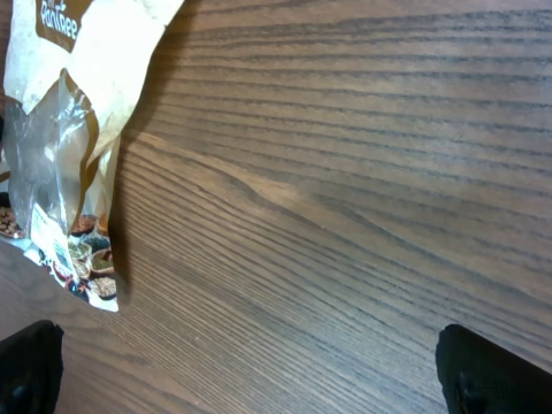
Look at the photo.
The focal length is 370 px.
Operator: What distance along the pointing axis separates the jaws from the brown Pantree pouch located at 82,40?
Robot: 5.4 inches
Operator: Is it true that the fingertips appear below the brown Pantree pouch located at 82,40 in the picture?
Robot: yes
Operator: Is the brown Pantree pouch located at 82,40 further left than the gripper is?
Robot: yes
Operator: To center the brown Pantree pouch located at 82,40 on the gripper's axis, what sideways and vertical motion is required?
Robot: left: 3.6 inches; up: 2.7 inches
